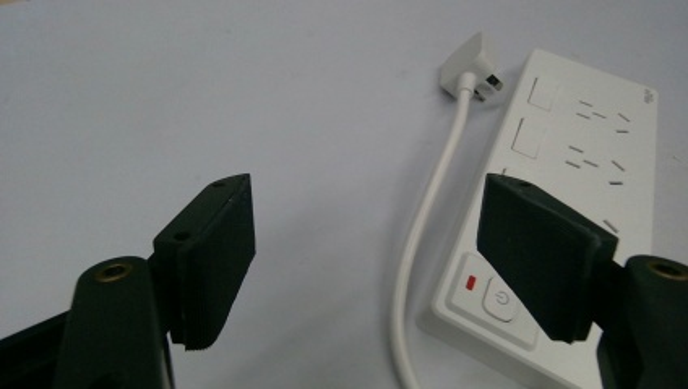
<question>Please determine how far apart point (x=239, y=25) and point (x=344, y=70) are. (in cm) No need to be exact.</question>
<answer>About 10 centimetres apart.</answer>
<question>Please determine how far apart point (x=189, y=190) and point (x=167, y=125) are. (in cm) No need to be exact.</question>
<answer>About 5 centimetres apart.</answer>
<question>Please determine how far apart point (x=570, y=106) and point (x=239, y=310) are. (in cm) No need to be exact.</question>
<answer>About 22 centimetres apart.</answer>
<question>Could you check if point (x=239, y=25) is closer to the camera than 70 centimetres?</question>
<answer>yes</answer>
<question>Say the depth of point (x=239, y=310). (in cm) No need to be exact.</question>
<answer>The depth is 17 centimetres.</answer>
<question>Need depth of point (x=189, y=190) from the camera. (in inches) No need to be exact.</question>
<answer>It's about 8 inches away.</answer>
